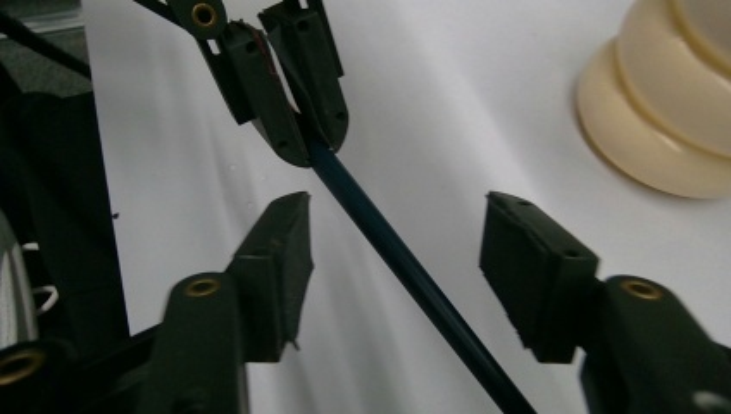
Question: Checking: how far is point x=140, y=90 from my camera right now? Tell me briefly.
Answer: About 19.9 centimeters from the camera.

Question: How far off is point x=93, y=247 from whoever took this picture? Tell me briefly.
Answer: Somewhere near 21.3 centimeters.

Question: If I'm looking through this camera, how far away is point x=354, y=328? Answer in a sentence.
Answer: Point x=354, y=328 sits about 15.5 centimeters away.

